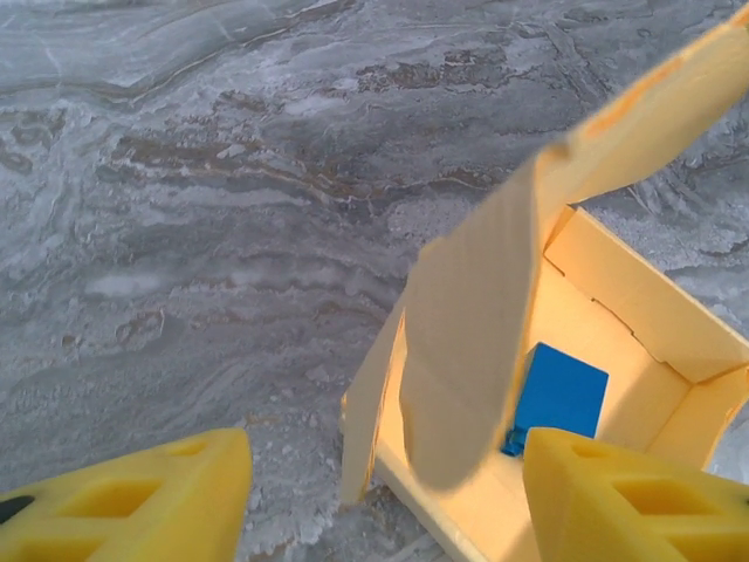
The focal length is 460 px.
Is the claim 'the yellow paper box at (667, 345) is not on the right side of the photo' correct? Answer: no
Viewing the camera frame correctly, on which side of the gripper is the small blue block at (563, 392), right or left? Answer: right
